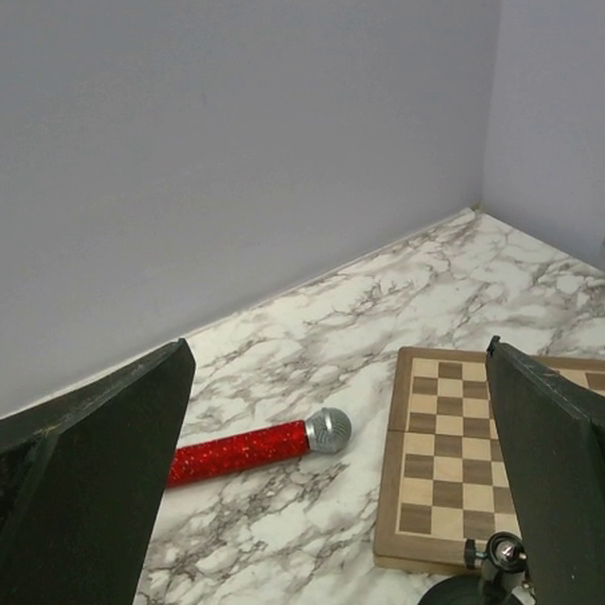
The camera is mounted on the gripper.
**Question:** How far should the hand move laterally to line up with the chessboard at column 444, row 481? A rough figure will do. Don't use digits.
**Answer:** right four inches

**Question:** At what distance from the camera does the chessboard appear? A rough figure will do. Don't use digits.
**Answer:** twenty-one inches

